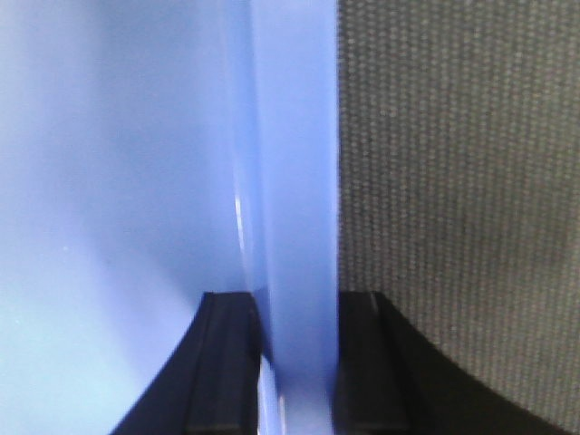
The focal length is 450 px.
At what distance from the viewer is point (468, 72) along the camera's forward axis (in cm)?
10.6

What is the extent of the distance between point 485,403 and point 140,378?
0.336 ft

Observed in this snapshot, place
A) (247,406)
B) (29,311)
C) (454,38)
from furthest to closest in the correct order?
(29,311), (454,38), (247,406)

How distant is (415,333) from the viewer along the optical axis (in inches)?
3.44

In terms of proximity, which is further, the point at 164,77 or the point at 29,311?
the point at 29,311

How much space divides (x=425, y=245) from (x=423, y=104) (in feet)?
0.124

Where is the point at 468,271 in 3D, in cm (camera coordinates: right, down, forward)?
(4.9, 1.9, 12.3)

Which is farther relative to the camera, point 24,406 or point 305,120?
point 24,406

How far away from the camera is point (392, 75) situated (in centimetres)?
10.7

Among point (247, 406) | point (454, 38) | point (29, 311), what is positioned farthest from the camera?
point (29, 311)

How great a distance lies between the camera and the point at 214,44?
9.8 cm

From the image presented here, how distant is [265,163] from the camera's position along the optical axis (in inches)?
3.20

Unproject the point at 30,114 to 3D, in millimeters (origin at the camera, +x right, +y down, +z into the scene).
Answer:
(-63, -22, 111)

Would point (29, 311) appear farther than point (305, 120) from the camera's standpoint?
Yes

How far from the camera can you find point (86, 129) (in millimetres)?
115

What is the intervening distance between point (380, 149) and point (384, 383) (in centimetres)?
5.7

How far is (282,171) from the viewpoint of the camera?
0.082m

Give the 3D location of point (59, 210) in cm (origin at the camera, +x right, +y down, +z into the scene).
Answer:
(-6.1, 0.2, 12.0)

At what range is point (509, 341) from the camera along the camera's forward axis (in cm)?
13.0

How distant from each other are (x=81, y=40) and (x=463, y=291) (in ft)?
0.379

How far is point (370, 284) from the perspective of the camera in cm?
12.6

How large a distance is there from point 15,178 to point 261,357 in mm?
77

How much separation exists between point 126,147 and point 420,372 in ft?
0.289
